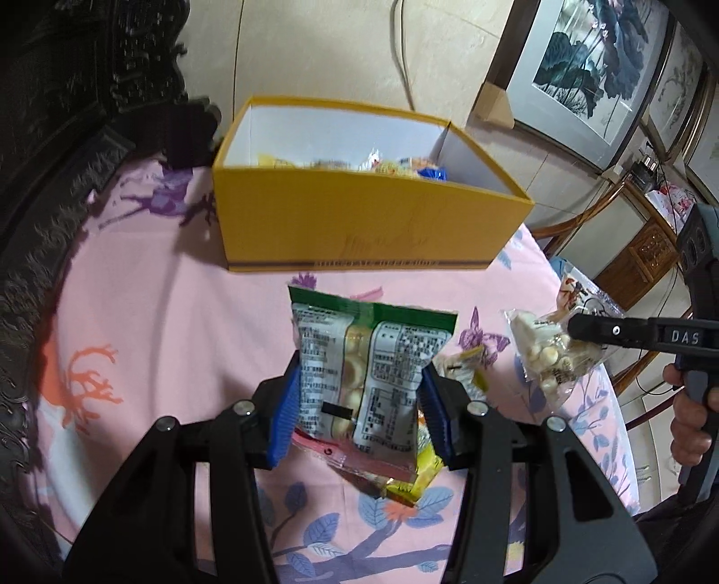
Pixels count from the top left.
depth of the green-topped biscuit packet
In mm, please.
Answer: about 103mm
depth from camera for the open yellow box at x=360, y=225
In mm, please.
Answer: about 246mm
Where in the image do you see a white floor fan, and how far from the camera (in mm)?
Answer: not in this picture
